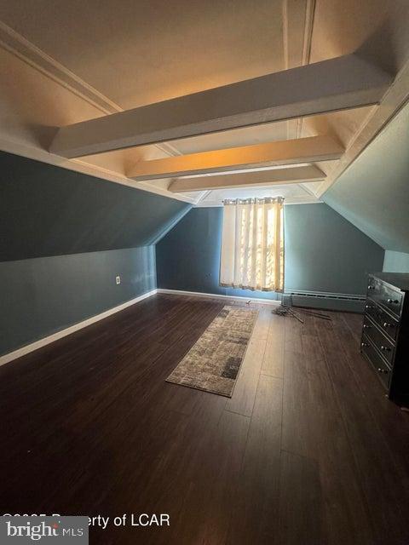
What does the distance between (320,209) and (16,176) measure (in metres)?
3.83

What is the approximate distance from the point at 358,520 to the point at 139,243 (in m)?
3.87

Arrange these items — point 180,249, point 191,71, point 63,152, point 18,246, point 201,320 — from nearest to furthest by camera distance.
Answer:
point 191,71, point 63,152, point 18,246, point 201,320, point 180,249

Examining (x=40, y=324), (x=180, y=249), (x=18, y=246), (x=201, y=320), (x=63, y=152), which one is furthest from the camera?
(x=180, y=249)

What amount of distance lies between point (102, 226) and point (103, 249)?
607 mm

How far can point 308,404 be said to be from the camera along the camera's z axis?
1622mm

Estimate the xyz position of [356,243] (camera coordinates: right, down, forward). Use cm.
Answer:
(243, -47, 334)

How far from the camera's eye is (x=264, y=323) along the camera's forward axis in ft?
10.2

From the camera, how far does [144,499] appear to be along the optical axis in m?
1.04

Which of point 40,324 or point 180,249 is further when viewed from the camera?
point 180,249

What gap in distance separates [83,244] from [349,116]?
291 cm

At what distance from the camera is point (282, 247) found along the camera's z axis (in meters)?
3.58

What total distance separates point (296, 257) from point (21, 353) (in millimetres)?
4037

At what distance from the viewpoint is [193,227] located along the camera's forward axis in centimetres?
419

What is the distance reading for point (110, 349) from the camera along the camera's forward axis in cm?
240

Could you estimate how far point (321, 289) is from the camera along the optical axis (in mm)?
3588

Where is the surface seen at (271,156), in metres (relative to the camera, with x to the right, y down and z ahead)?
(0.56, -0.97, 1.74)

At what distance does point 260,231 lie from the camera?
3.67 metres

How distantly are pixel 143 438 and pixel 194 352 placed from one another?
1.03m

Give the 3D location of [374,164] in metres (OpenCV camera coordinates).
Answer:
(1.12, -0.71, 1.37)

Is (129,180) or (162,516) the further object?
(129,180)

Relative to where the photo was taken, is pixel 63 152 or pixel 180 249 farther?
pixel 180 249

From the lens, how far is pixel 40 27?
91 centimetres
